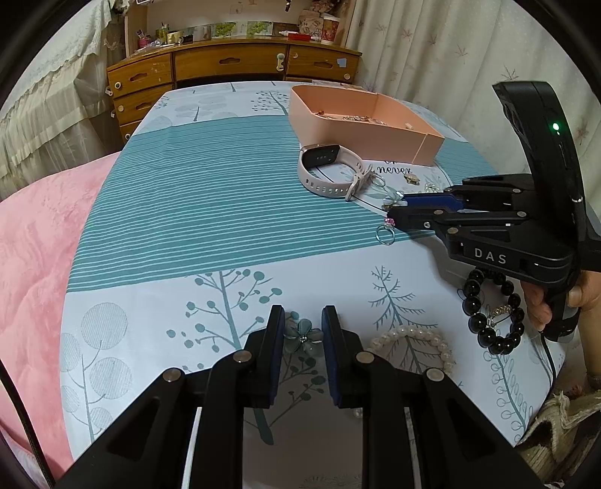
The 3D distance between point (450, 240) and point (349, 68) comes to 112.6 centimeters.
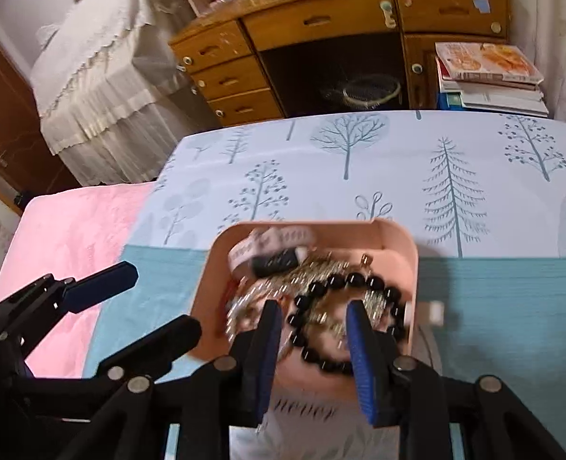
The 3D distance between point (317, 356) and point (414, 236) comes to 13.3 centimeters.
